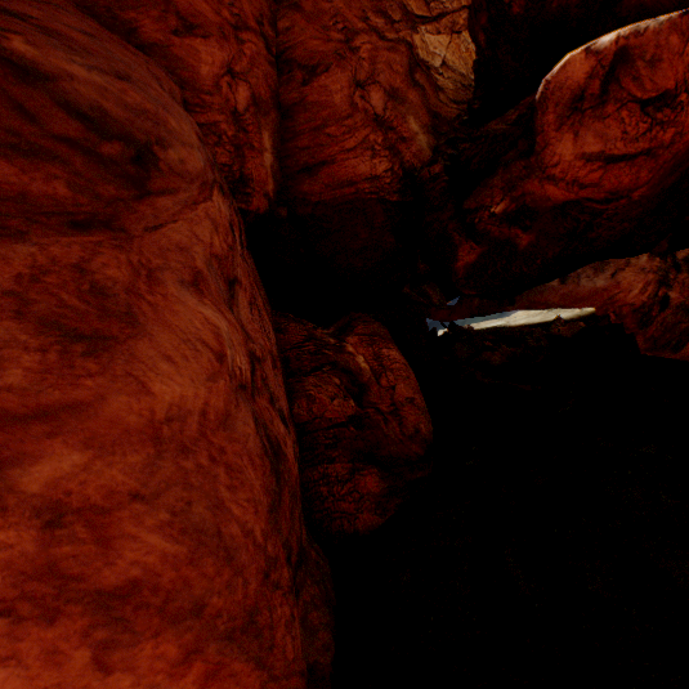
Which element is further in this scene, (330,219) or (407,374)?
(330,219)

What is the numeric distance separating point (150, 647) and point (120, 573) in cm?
110

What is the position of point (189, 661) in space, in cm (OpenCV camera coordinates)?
(-231, 470, 645)

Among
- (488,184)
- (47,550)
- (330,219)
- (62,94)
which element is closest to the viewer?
(47,550)

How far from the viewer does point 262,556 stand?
26.1 ft

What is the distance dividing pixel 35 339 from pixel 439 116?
1644 centimetres

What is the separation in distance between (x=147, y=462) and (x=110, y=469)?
57cm

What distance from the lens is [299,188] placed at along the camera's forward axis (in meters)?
16.5

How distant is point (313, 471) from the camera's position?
42.3 ft

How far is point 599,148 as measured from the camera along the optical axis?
9336 millimetres

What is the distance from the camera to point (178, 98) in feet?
40.4

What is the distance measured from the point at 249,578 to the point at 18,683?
10.4ft

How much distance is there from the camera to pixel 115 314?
731cm

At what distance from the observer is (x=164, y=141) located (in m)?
9.72

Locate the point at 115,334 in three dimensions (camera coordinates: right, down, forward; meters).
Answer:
(-3.97, -0.20, 7.11)

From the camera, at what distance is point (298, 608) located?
960cm

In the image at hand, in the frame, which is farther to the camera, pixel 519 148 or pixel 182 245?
pixel 519 148

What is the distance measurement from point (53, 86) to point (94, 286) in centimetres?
454

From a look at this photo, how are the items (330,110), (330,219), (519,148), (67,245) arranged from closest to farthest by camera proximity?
1. (67,245)
2. (519,148)
3. (330,110)
4. (330,219)

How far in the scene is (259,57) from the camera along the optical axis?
1409 centimetres

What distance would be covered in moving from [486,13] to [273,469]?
15.6m

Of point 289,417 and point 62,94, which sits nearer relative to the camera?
point 62,94

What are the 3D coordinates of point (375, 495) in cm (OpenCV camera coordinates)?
(96, 464, 1316)
